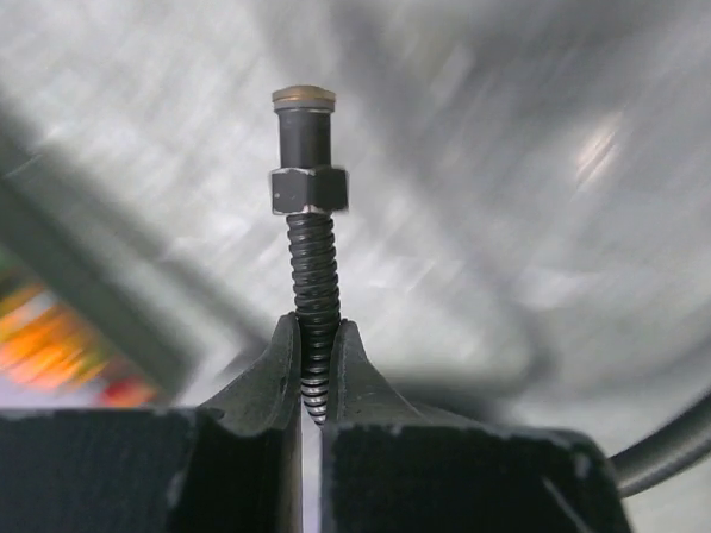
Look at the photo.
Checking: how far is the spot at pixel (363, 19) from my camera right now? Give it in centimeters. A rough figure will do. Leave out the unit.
14
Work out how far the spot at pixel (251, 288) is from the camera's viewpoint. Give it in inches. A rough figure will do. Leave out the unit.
12
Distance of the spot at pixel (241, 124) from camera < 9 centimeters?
no
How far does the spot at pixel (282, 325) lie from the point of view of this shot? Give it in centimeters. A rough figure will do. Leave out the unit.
13
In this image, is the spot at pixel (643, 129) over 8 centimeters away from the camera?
yes
